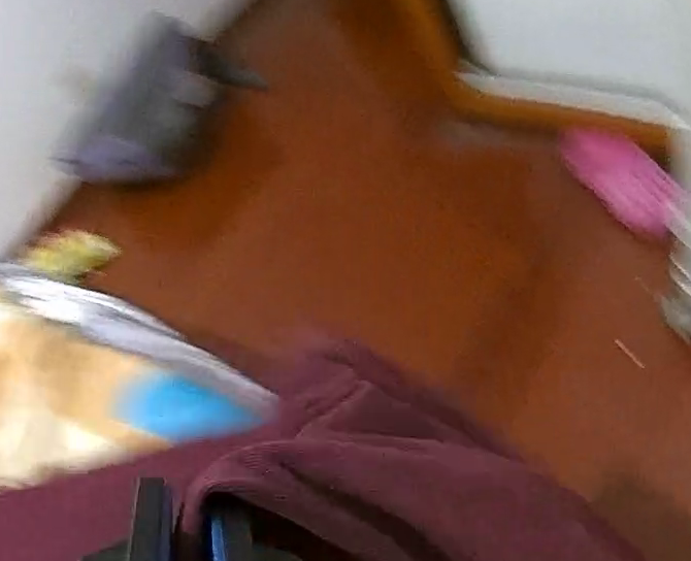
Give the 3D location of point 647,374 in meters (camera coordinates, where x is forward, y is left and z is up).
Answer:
(0.810, -0.428, -0.116)

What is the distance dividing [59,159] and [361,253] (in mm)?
1008

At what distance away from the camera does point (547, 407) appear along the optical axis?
84.6cm

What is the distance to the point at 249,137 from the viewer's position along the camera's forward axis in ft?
5.030

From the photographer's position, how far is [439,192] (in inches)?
46.01

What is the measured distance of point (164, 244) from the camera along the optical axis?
140.6cm

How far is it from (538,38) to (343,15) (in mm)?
908

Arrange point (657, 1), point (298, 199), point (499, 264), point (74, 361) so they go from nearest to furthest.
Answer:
point (74, 361)
point (657, 1)
point (499, 264)
point (298, 199)

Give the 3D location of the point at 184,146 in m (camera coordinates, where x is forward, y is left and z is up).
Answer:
(1.497, 0.383, 0.332)

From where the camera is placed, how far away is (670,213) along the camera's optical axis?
898 millimetres

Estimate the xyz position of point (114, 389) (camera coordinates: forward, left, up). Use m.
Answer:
(0.408, 0.156, -0.074)

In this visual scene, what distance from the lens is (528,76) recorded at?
1060 mm

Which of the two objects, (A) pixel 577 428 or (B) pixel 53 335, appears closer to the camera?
(B) pixel 53 335

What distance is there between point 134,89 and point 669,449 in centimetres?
138.4

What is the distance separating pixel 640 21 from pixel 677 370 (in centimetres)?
48.8

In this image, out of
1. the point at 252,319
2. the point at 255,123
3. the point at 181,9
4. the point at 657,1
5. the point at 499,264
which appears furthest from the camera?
the point at 181,9

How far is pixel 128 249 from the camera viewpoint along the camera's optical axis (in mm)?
1451

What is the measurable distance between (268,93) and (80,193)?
621 mm

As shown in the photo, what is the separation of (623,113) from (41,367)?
0.962m

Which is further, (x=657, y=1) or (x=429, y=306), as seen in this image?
(x=429, y=306)

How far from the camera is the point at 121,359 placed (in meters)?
0.440

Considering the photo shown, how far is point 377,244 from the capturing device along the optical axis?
1152 mm
